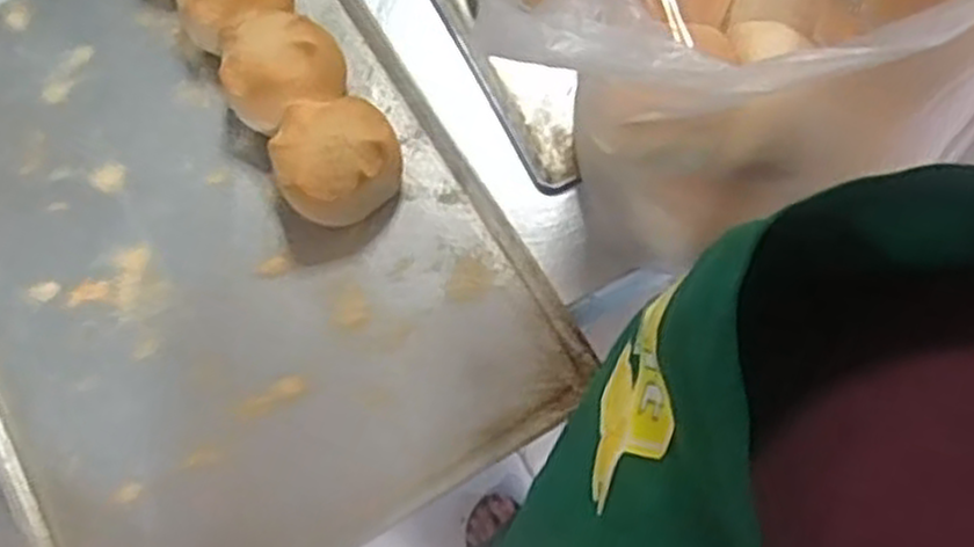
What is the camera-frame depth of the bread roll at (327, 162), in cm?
55.8
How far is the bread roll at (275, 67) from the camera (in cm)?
57.7
